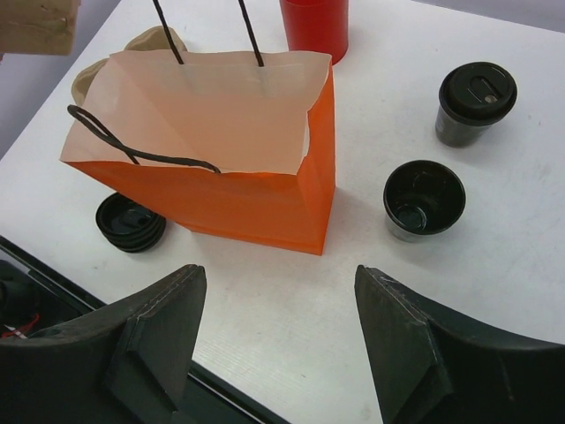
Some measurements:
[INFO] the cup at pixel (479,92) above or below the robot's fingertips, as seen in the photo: above
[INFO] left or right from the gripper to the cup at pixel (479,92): right
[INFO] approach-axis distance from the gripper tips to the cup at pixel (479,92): 30 centimeters
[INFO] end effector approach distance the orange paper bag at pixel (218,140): 25 centimeters
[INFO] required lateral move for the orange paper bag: left
